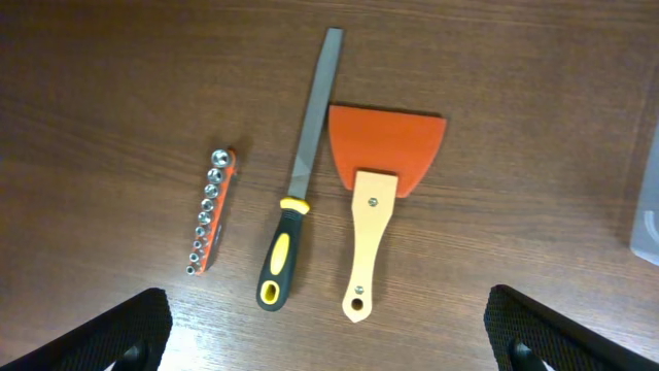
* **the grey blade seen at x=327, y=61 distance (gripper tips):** 24 centimeters.
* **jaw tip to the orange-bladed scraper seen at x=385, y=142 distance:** 20 centimeters.
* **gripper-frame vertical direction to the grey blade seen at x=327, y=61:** Up.
